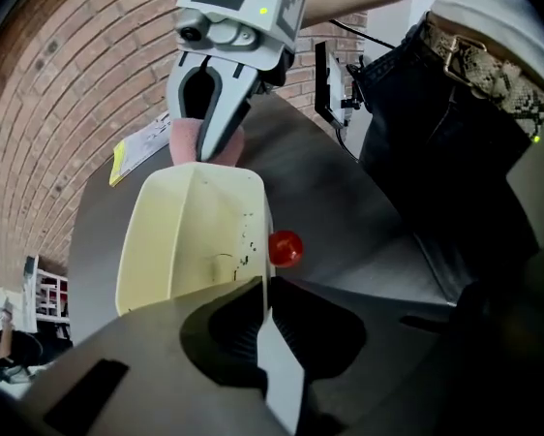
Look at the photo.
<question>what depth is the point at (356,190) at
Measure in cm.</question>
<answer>Approximately 19.3cm.</answer>
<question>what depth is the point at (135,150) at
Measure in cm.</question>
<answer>Approximately 29.4cm.</answer>
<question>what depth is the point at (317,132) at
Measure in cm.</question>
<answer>Approximately 24.5cm.</answer>
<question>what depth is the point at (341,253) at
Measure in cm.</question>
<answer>Approximately 16.6cm.</answer>
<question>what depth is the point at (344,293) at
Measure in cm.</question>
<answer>Approximately 7.6cm.</answer>
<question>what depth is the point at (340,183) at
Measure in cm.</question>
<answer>Approximately 19.9cm.</answer>
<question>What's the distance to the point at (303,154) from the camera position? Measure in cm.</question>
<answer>Looks like 22.7cm.</answer>
